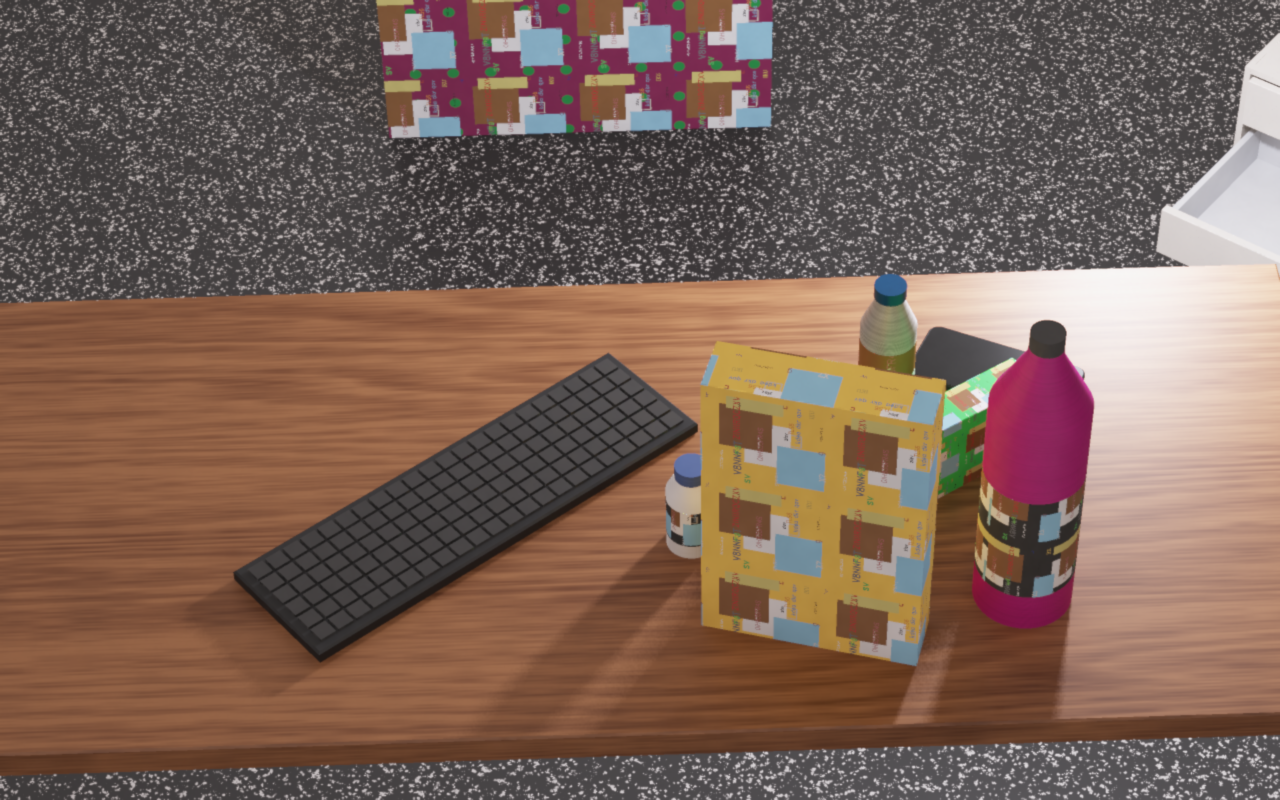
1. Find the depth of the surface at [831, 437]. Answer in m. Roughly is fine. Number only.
2.5
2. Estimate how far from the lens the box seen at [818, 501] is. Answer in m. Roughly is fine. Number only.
2.5
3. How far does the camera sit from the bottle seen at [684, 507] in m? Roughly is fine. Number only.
2.7
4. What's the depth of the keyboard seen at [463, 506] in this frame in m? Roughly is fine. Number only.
2.8
